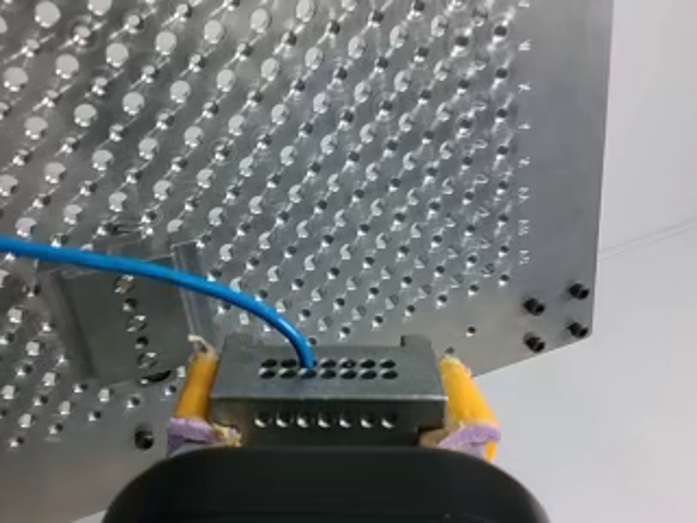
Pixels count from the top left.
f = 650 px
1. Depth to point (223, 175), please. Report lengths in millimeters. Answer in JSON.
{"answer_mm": 298}
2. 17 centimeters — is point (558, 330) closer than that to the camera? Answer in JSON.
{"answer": false}
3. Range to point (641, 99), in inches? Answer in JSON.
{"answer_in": 23.4}
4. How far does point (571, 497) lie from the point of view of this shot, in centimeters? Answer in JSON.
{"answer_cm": 52.3}
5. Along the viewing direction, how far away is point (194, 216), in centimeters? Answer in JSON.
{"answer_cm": 30.3}
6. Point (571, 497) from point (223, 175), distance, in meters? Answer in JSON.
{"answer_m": 0.396}
